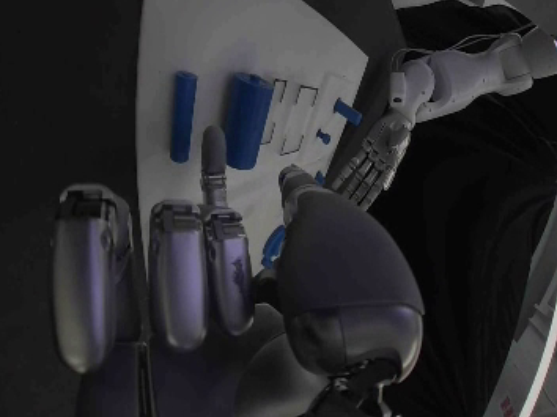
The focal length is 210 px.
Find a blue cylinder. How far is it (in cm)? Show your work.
Location: (250, 93)
Opposite edges: (226, 118), (265, 125)
Size in pixels = √((265 − 226)² + (125 − 118)²) = 40 px
Real size ≈ 3.0 cm
Depth = focal length × real size ÷ size in pixels = 210 × 3.0 ÷ 40 = 15.8 cm
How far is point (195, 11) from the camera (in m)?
0.108
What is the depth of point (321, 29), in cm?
20.3
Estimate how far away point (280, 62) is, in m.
0.180
